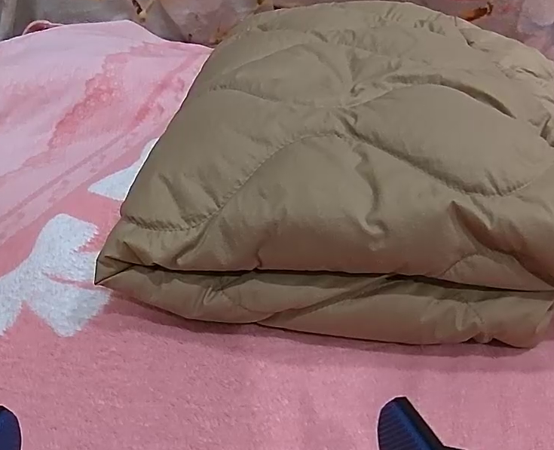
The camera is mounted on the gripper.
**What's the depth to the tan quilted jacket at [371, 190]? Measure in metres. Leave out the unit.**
0.173

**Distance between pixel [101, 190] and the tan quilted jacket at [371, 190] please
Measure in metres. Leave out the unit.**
0.234

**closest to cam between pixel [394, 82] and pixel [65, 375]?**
pixel [65, 375]

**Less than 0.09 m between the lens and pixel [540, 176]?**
No

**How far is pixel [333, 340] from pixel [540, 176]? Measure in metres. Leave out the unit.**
0.115

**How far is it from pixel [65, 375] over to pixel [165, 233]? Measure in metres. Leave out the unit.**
0.077

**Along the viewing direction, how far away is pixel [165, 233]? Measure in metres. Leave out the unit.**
0.191

